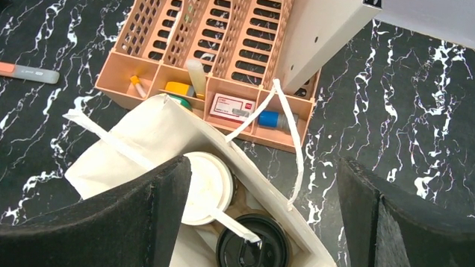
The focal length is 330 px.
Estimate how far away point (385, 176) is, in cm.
54.3
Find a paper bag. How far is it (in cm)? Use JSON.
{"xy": [162, 131], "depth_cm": 33.1}
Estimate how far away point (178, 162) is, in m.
0.135
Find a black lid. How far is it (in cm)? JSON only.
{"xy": [252, 262], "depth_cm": 37.0}
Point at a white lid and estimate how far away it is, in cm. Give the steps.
Pixel: (210, 182)
Opposite edges: (206, 223), (209, 154)
Apparent span = √((209 − 206)² + (223 − 154)²) = 69 px
Actual span ≈ 8.2 cm
Depth = focal length × actual span ÷ apparent span = 330 × 8.2 ÷ 69 = 39.2 cm
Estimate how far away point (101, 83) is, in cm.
49.5
